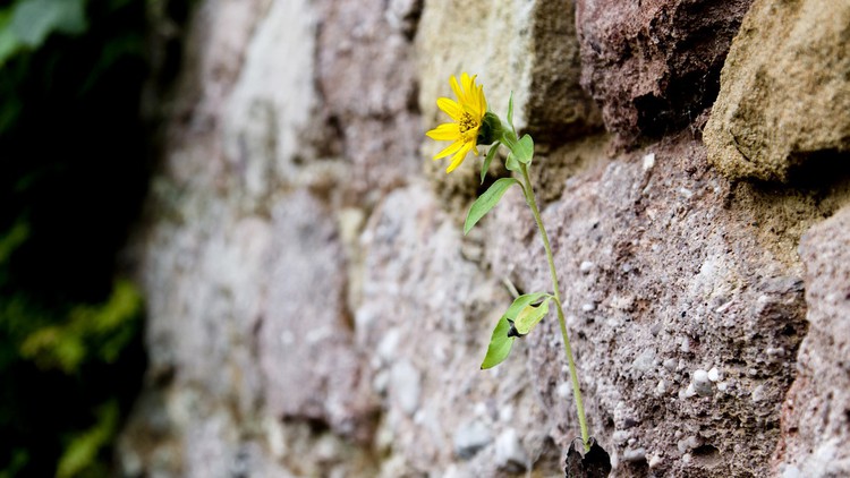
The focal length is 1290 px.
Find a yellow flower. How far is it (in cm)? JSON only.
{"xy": [461, 119], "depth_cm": 91.7}
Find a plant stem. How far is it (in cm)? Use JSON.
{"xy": [557, 295], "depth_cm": 92.9}
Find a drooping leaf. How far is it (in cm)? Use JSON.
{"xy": [504, 329], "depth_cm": 93.9}
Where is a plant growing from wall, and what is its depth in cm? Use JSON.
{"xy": [518, 164], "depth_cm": 93.6}
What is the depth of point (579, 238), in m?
0.973
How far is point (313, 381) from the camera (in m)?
1.399
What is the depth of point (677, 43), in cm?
88.0
